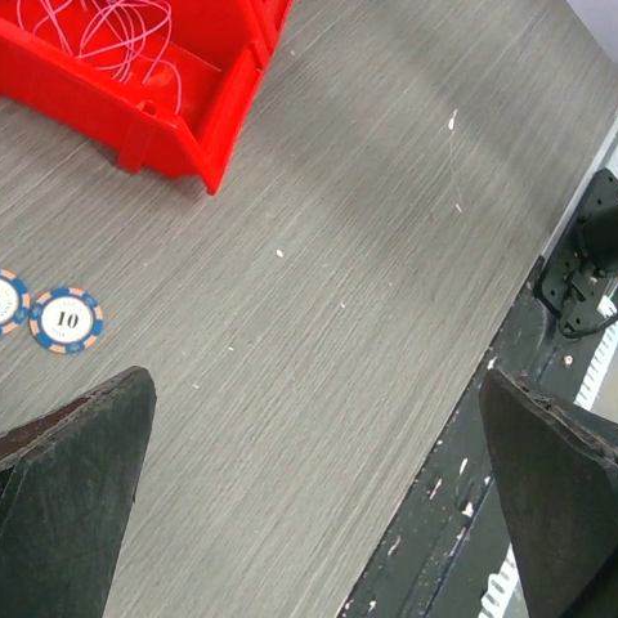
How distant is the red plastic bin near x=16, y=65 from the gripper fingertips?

It measures 27.5 cm.

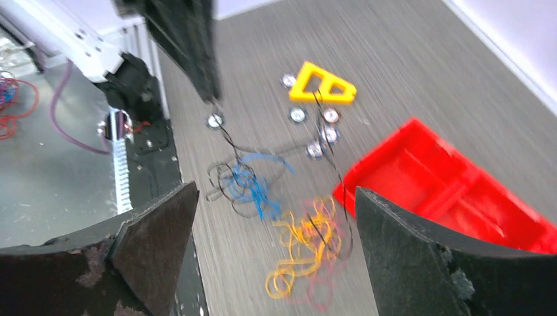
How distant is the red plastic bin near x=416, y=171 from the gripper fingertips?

It measures 43.3 cm.

